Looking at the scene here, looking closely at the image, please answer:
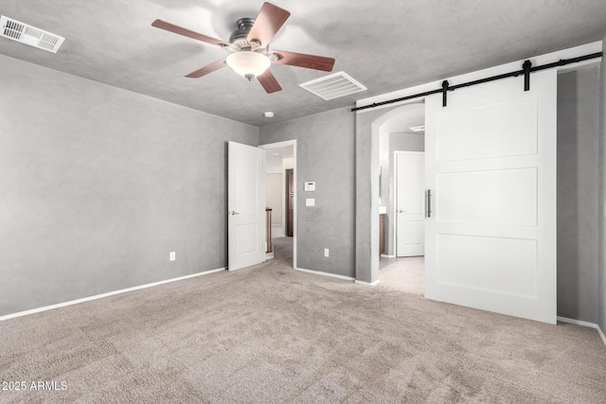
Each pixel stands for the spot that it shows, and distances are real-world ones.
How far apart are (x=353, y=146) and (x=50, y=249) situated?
12.5ft

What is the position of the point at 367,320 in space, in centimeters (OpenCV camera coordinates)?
(62, 113, 278)

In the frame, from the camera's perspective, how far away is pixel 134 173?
3719 millimetres

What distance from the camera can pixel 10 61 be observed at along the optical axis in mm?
2816

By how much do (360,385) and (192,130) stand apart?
3935 mm

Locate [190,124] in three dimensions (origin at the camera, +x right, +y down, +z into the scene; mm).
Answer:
(-1666, -1153, 4344)

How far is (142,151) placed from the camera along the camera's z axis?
12.5 feet

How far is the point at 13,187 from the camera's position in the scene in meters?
2.82

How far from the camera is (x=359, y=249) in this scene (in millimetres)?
4082

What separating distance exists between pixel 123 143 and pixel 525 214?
452 cm

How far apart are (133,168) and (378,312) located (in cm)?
338

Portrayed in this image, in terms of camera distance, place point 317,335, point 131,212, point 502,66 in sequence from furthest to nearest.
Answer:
point 131,212 → point 502,66 → point 317,335

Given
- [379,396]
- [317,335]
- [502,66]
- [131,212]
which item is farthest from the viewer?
[131,212]

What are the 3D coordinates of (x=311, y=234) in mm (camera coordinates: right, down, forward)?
(144, 514, 4668)

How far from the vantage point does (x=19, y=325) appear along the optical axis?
2.63 meters

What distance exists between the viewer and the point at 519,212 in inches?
113

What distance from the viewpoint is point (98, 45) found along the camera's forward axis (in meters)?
2.59

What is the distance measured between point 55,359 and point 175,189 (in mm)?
2445

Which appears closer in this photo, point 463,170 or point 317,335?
point 317,335

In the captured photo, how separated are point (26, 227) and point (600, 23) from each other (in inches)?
211

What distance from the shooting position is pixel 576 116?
8.89ft

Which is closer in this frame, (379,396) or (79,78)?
(379,396)

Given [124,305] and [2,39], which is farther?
[124,305]
